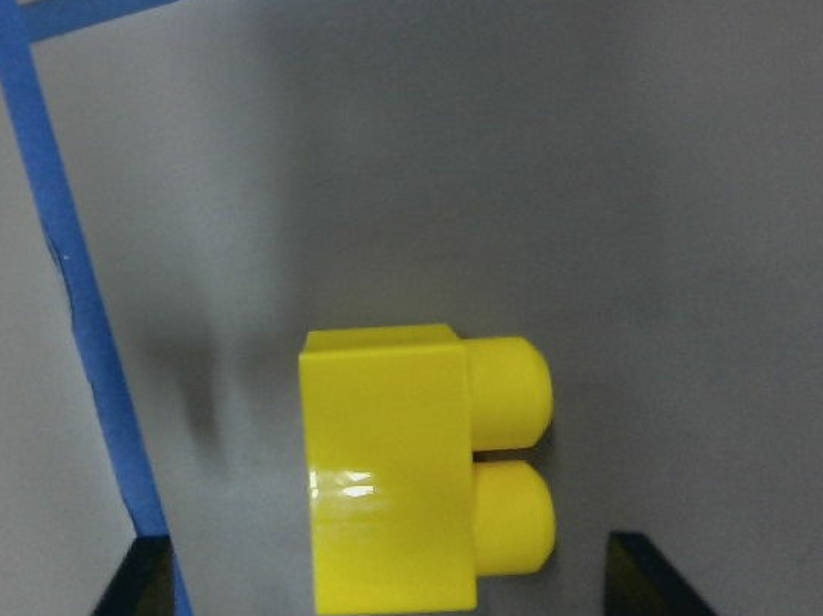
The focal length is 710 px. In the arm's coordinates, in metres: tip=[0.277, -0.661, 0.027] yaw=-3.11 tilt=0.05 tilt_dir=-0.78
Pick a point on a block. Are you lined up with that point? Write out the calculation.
Block: at (418, 463)
Where the gripper would land: (392, 544)
Gap right in the image ≈ 0.006 m
Gap up in the image ≈ 0.020 m
Image right, in the arm's axes = (cos(yaw), sin(yaw)) = (cos(-3.11), sin(-3.11)) = (-1.000, -0.032)
Image up, in the arm's axes = (-sin(yaw), cos(yaw)) = (0.032, -1.000)
Move = gap right × image right + gap up × image up = 0.006 × (-1.000, -0.032) + 0.020 × (0.032, -1.000) = (-0.005, -0.020) m
Goal = tip + move = (0.277, -0.661) + (-0.005, -0.020) = (0.272, -0.681) m
Distance to move = √((-0.005)² + (-0.020)²) = 0.021 m
Lined up (within 0.02 m)? 0.021 ≥ 0.02, so no
